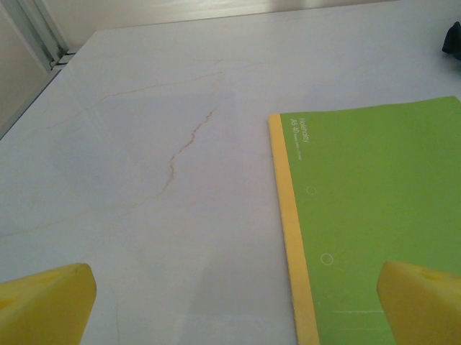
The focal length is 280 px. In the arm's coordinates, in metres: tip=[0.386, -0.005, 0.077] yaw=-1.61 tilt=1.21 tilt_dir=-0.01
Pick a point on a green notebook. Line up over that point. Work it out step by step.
Green notebook: at (374, 209)
Spot straight below the gripper: (247, 328)
Offset right in the image ≈ 0.081 m
Offset up in the image ≈ 0.061 m
Image right, in the arm's axes = (cos(yaw), sin(yaw)) = (cos(-1.61), sin(-1.61)) = (-0.039, -0.999)
Image up, in the arm's axes = (-sin(yaw), cos(yaw)) = (0.999, -0.039)
Move = offset right × image right + offset up × image up = 0.081 × (-0.039, -0.999) + 0.061 × (0.999, -0.039) = (0.058, -0.083) m
Goal = tip + move = (0.386, -0.005) + (0.058, -0.083) = (0.444, -0.088) m
Length of the move = √(0.058² + (-0.083)²) = 0.101 m
Lined up to begin with (within 0.02 m)? 0.101 ≥ 0.02, so no
